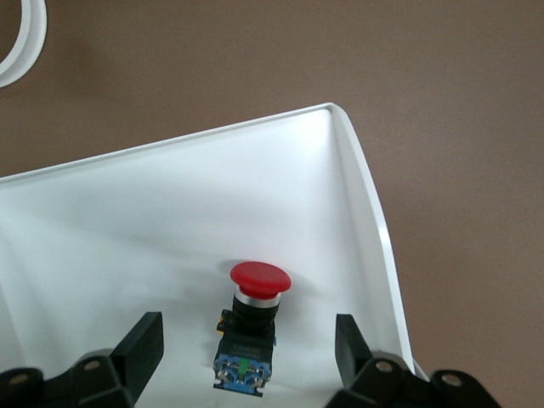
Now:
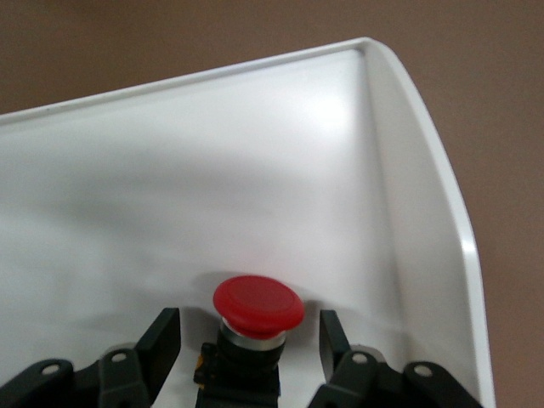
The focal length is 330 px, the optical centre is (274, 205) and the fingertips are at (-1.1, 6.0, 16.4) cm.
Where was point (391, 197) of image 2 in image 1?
[353, 210]
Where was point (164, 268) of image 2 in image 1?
[195, 258]
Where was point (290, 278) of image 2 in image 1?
[282, 264]
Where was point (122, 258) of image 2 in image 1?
[168, 252]
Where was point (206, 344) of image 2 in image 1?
[225, 310]
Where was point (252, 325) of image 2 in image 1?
[256, 289]
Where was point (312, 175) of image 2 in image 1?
[298, 196]
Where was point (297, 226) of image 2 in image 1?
[288, 231]
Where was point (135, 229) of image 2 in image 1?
[174, 235]
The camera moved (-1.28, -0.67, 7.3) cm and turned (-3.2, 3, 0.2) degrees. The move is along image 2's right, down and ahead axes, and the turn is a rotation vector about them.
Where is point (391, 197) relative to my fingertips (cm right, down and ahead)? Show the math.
In image 1: (353, 210)
Lens distortion: small
Without the rotation = (353, 210) rotated by (3.2, -3, -0.2) degrees = (335, 191)
Shift in x = 335 - 391 = -56 px
Pixels from centre = 335 - 274 = 61 px
Depth = (focal length * move right - pixels from centre * move ahead) / shift = (330 * (-1.28) - 61 * 7.3) / (-56) = (-422.4 - 445.3) / (-56) = -867.7 / (-56) = 15.5 cm
Right of the camera = (x - centre x) * depth / focal length = (391 - 274) * 15.5 / 330 = 5.5 cm
Down from the camera = (y - centre y) * depth / focal length = (197 - 205) * 15.5 / 330 = -0.4 cm
Offset = (right, down, depth) - fingertips = (5.5, -0.4, 15.5) - (-1.1, 6.0, 16.4) = (6.6, -6.4, -0.9) cm
Between the fingers? no
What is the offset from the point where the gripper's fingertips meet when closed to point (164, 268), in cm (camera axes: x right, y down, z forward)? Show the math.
In image 1: (195, 258)
Lens distortion: small
Without the rotation = (195, 258) rotated by (3.2, -3, -0.2) degrees = (177, 240)
Shift in y = 240 - 268 = -28 px
Pixels from centre = 240 - 205 = 35 px
Depth = (focal length * move down - pixels from centre * move ahead) / shift = (330 * (-0.67) - 35 * 7.3) / (-28) = (-221.1 - 255.5) / (-28) = -476.6 / (-28) = 17.0 cm
Right of the camera = (x - centre x) * depth / focal length = (164 - 274) * 17.0 / 330 = -5.7 cm
Down from the camera = (y - centre y) * depth / focal length = (268 - 205) * 17.0 / 330 = 3.2 cm
Offset = (right, down, depth) - fingertips = (-5.7, 3.2, 17.0) - (-1.1, 6.0, 16.4) = (-4.6, -2.8, 0.6) cm
Between the fingers? no
